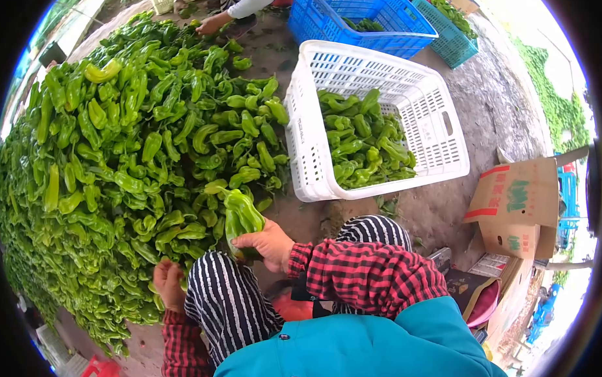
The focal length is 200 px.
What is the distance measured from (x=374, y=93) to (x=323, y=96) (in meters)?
0.193

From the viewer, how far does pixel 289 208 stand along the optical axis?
70.9 centimetres

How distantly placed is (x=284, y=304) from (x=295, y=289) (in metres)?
0.338

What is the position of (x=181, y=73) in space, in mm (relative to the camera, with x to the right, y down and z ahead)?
(-410, -396, 512)

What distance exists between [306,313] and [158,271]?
16.70 inches

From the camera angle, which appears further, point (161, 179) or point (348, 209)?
point (348, 209)

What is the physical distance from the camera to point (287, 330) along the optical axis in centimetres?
23.7

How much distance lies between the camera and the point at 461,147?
560mm

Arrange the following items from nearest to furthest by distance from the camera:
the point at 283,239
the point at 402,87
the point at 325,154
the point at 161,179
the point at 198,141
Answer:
the point at 283,239, the point at 325,154, the point at 161,179, the point at 198,141, the point at 402,87

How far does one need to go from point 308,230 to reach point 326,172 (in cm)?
37.5

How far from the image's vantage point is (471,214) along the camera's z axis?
34.70 inches

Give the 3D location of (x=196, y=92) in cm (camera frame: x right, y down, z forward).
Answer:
(-32.2, -29.5, 50.3)

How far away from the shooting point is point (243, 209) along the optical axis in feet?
1.012

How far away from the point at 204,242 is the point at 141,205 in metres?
0.262

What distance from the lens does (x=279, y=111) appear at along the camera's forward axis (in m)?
0.652

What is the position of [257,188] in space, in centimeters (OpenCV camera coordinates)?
(-14.8, -0.1, 67.3)

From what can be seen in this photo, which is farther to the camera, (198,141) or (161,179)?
(198,141)

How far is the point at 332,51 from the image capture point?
1.514 ft

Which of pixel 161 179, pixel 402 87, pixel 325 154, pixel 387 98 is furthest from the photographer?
pixel 387 98

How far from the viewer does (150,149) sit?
465mm

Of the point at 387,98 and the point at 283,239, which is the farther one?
the point at 387,98

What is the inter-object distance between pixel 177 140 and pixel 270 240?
1.547 feet

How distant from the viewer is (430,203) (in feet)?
2.760
